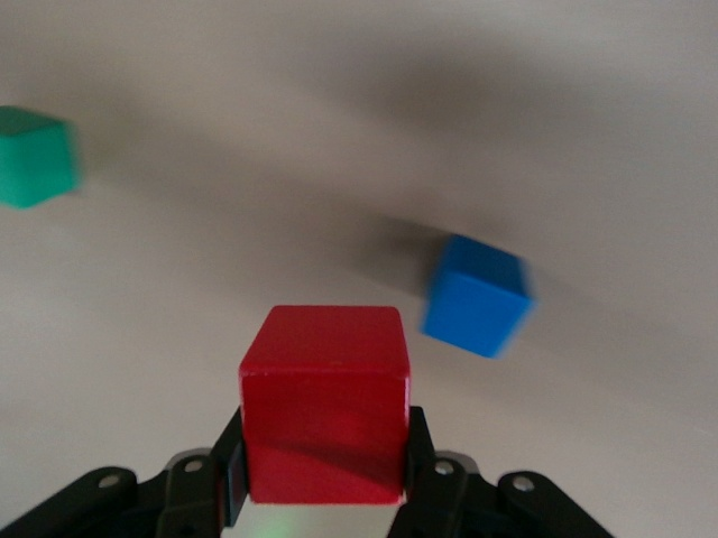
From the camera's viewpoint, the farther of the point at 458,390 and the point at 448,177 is the point at 458,390.
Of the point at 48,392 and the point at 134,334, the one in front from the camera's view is the point at 134,334.
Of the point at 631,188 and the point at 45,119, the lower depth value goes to the point at 631,188.
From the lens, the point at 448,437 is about 14.6 inches away.
